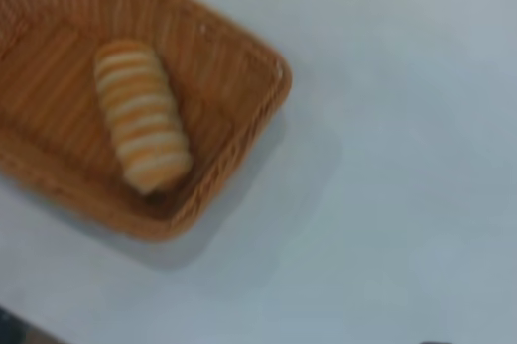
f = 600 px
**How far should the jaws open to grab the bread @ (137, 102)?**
Something like 6.0 centimeters.

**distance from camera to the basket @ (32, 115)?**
55.2 centimeters from the camera.

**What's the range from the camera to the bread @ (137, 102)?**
Approximately 51.4 centimeters.

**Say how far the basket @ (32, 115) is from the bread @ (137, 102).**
Estimated: 11.0 centimeters.

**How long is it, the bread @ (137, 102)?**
Probably 13.9 centimeters.

